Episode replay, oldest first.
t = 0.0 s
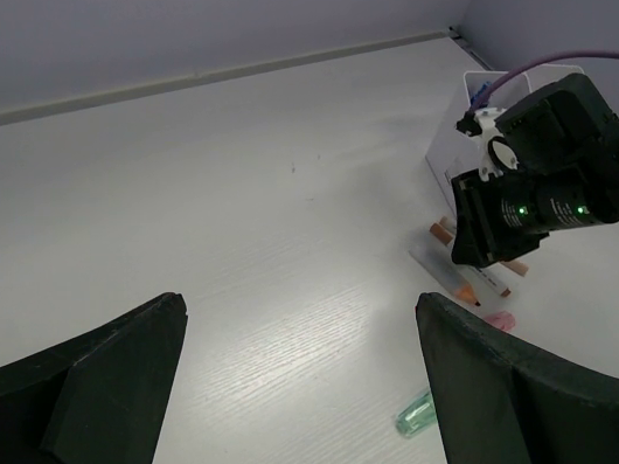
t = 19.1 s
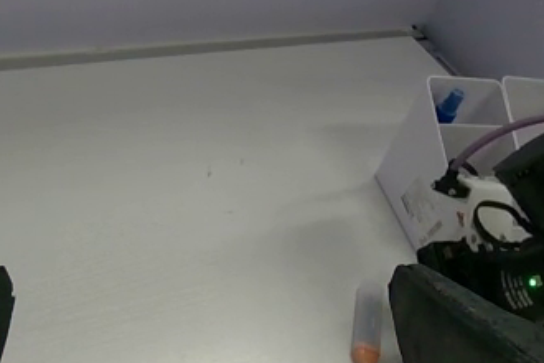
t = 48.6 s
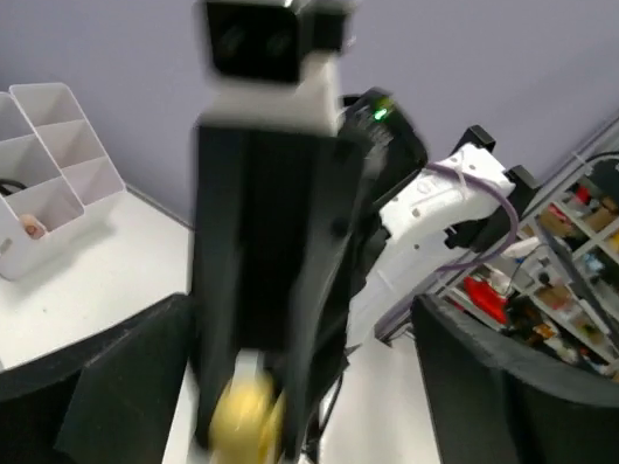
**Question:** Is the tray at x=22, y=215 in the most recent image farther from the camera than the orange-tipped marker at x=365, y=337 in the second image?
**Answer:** no

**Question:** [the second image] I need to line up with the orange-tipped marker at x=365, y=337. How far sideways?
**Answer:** right: 13.0 cm

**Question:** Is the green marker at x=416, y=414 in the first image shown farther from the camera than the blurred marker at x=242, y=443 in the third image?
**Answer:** yes

